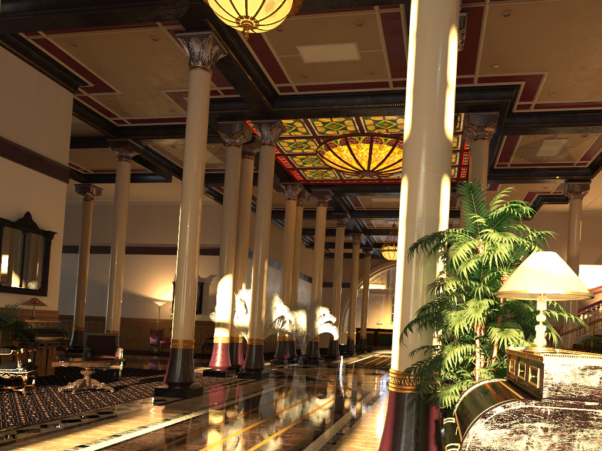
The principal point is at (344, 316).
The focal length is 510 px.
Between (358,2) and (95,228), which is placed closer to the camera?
(358,2)

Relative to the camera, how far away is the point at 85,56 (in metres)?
9.76

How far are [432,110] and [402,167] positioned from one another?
0.42m

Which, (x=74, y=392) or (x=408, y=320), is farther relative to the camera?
(x=74, y=392)

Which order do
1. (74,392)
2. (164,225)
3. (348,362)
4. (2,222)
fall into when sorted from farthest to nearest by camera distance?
(164,225), (348,362), (2,222), (74,392)

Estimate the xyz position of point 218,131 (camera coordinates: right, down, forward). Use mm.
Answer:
(-2878, -4274, 11781)

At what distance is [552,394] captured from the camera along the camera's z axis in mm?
1628

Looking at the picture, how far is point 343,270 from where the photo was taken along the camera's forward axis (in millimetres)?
33675

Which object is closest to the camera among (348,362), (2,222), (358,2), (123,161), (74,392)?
(358,2)

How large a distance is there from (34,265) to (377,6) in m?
7.71

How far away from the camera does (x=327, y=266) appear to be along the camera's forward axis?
33.9 m

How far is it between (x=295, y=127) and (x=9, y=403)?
8873mm

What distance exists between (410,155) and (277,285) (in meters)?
21.5

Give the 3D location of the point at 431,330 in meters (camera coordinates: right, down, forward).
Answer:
(0.62, 0.10, 3.48)

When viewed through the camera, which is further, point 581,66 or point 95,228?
point 95,228

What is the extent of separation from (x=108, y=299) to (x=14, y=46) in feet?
19.6

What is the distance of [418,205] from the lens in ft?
11.5

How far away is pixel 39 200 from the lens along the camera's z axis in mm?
9991

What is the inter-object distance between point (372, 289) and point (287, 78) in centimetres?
2316

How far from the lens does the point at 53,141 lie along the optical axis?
10.3m

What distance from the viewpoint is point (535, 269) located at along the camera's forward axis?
2.19m

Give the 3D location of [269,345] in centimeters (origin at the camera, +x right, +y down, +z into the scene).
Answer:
(-336, 137, 2409)

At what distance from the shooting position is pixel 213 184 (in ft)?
56.4
